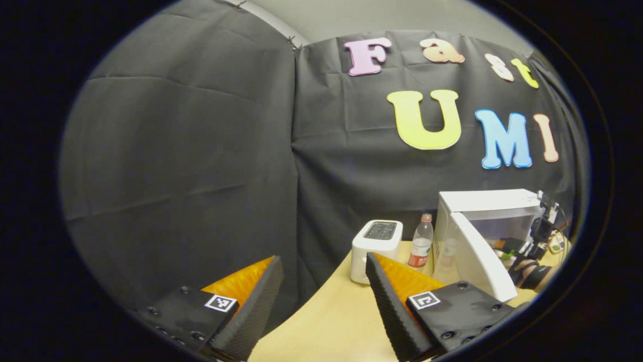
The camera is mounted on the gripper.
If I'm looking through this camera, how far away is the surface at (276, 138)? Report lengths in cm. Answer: 77
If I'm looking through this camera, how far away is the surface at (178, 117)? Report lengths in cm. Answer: 39
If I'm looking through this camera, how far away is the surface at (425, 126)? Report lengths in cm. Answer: 67
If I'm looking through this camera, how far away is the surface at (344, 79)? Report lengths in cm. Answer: 83
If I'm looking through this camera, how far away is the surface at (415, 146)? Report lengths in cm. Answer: 68
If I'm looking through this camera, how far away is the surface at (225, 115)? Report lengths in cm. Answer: 54
